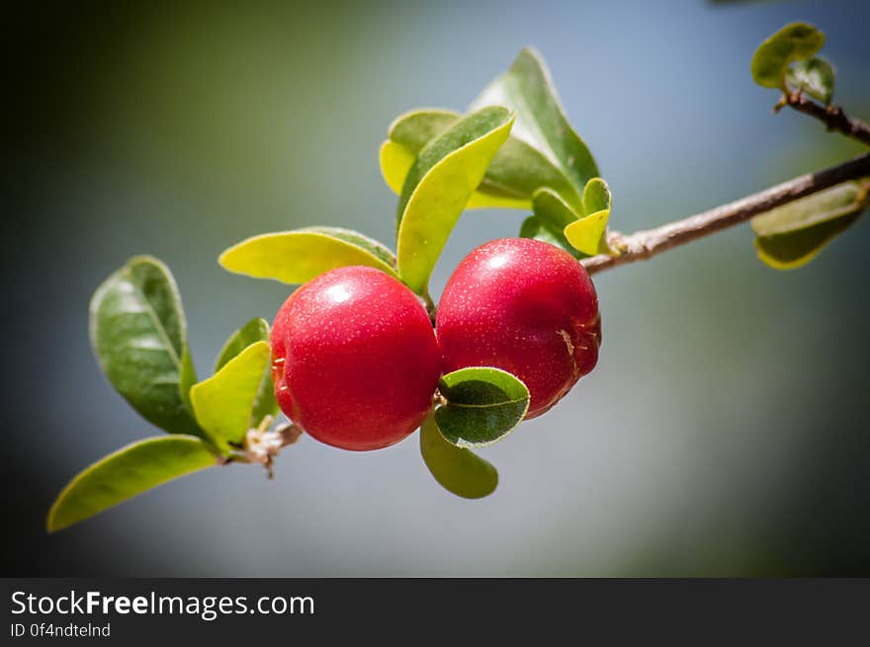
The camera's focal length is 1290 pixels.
Query: depth from camera for the surface at (571,332)
[centimeters]
Result: 14.3
Query: Say the depth of the surface at (307,341). [centimeters]
Result: 14.1
Query: Is distance camera to the red fruit seen at (355,360) smaller than 10 cm? Reply YES or NO.
Result: NO
Query: The surface at (483,476) — depth, in centimeters?
Result: 15.5
Query: the depth at the surface at (267,354), in centimeters?
Result: 14.9
